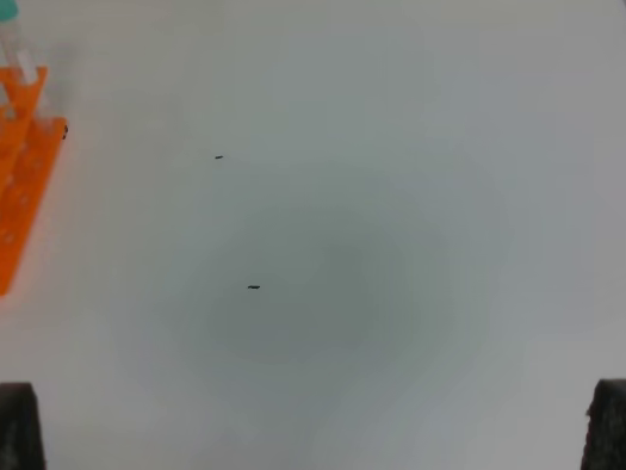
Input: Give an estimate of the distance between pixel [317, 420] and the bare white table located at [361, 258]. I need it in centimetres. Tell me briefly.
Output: Best guess: 12.0 cm.
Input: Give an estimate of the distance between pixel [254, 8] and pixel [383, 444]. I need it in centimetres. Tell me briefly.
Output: Best guess: 44.4 cm.
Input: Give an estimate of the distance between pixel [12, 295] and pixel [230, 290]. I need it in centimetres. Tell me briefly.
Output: Best guess: 14.2 cm.
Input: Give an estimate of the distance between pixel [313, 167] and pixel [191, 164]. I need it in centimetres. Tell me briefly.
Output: Best guess: 9.2 cm.
